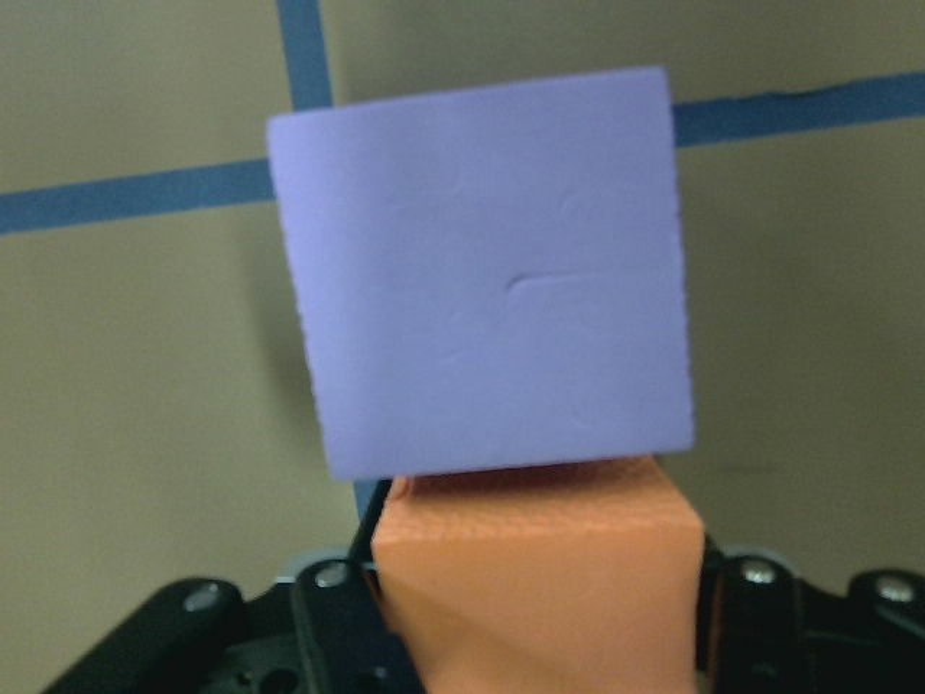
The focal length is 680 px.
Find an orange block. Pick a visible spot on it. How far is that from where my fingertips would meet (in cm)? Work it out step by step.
Where the fingertips would meet: at (522, 509), depth: about 15.9 cm
Orange block: at (531, 579), depth: about 11.4 cm
Forward = object depth - fingertip depth = 11.4 - 15.9 = -4.5 cm
Right of the fingertips: about -0.2 cm
Down from the fingertips: about 0.1 cm
Distance = sqrt(forward^2 + right^2 + down^2) = sqrt((-4.5)^2 + (-0.2)^2 + 0.1^2) = 4.5 cm
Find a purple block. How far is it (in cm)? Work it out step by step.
Position in the image: (483, 237)
Edge pixels: (296, 299), (681, 257)
Apparent span = sqrt((681 - 296)^2 + (299 - 257)^2) = 387 px
Actual span: about 6.0 cm
Depth = focal length * actual span / apparent span = 680 * 6.0 / 387 = 10.5 cm
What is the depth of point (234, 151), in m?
0.166
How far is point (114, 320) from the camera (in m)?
0.175
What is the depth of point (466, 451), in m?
0.110
